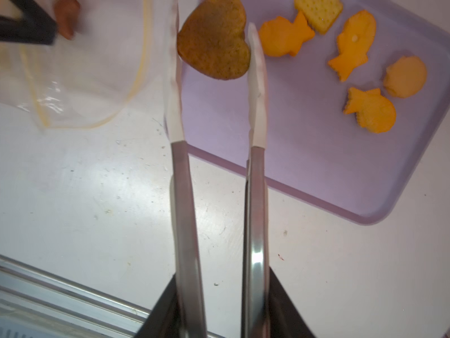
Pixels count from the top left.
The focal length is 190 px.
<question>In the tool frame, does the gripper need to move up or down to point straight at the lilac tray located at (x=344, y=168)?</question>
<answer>down</answer>
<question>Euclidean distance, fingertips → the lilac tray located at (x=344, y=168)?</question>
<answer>225 mm</answer>
